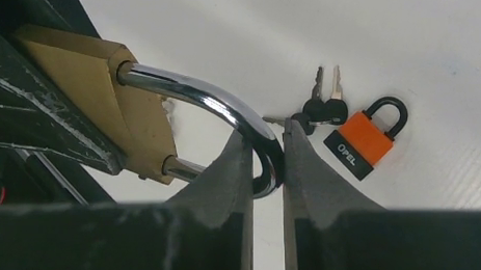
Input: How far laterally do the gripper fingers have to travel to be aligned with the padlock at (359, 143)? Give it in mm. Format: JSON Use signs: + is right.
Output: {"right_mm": 74}
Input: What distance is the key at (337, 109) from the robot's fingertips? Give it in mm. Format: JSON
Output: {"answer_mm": 222}
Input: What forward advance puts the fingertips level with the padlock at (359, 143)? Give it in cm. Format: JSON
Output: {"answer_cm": 9.3}
